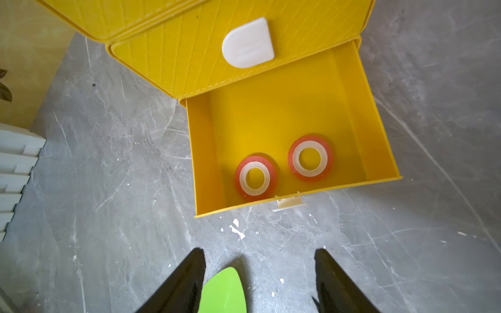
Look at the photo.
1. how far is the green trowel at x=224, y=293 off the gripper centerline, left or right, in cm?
For the fingers to line up with the green trowel at x=224, y=293, the hand should shift 4 cm left.
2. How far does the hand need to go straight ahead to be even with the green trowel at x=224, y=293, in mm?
The forward offset of the green trowel at x=224, y=293 from the gripper's fingertips along the tool axis is 52 mm.
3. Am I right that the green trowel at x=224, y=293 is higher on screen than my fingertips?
No.
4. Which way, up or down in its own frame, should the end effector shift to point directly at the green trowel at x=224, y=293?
In the gripper's own frame, the vertical direction toward the green trowel at x=224, y=293 is down.
